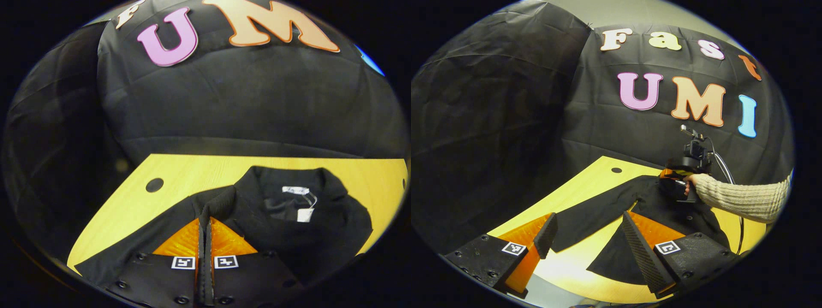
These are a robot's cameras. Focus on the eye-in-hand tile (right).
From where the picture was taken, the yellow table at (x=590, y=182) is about 48.6 cm away.
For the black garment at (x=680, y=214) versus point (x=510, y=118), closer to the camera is the black garment at (x=680, y=214).
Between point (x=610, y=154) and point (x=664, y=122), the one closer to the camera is point (x=664, y=122).
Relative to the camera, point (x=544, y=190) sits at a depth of 80.7 cm.
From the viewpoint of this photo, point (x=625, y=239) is 25.9 cm away.
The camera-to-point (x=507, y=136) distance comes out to 43.7 cm.
